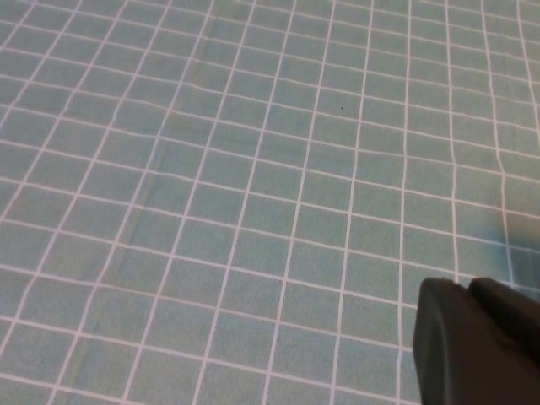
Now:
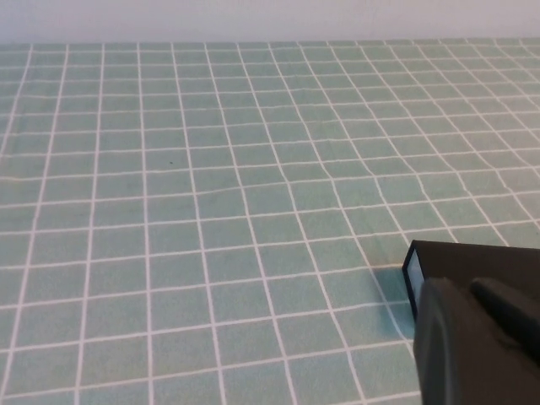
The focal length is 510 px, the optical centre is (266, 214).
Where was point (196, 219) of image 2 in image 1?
[351, 178]
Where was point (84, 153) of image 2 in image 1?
[264, 76]
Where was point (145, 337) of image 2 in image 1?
[280, 282]
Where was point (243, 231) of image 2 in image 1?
[394, 205]
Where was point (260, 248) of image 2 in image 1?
[405, 228]
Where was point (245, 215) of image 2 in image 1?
[400, 188]
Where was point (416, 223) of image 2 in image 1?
out of view
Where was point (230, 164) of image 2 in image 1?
[401, 127]
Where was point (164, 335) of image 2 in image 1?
[296, 285]
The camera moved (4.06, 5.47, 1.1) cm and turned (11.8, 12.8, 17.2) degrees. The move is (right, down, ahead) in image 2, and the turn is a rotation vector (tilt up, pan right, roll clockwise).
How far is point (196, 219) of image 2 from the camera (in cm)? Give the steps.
Same point in image 1: (351, 178)
Lens distortion: small
With the camera's turn undone = (351, 178) rotated by (-11.8, -12.8, -17.2) degrees = (239, 276)
Disparity in y = 276 - 219 = 57 px
Pixels from centre = 276 - 214 = 62 px
Depth = (focal length * move down - pixels from centre * move ahead) / disparity = (510 * 5.47 - 62 * 1.1) / 57 = (2789.7 - 68.2) / 57 = 2721.5 / 57 = 47.7 cm
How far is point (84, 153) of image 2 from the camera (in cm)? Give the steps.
Same point in image 1: (264, 76)
Lens distortion: small
With the camera's turn undone = (264, 76) rotated by (-11.8, -12.8, -17.2) degrees = (126, 204)
Disparity in y = 204 - 153 = 51 px
Pixels from centre = 204 - 214 = -10 px
Depth = (focal length * move down - pixels from centre * move ahead) / disparity = (510 * 5.47 - (-10) * 1.1) / 51 = (2789.7 - (-11)) / 51 = 2800.7 / 51 = 54.9 cm
